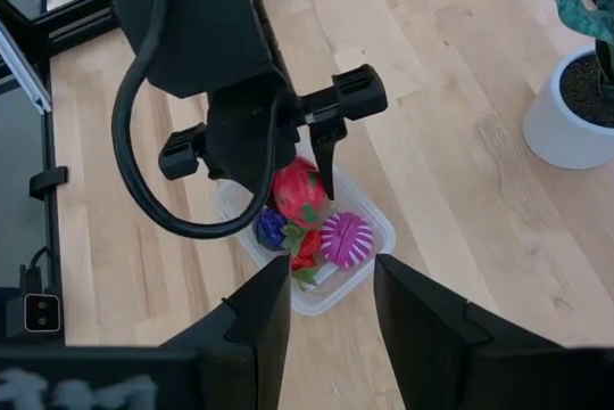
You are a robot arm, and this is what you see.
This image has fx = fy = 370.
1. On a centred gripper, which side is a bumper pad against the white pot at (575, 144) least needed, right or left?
Left
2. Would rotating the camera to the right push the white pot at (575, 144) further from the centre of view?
No
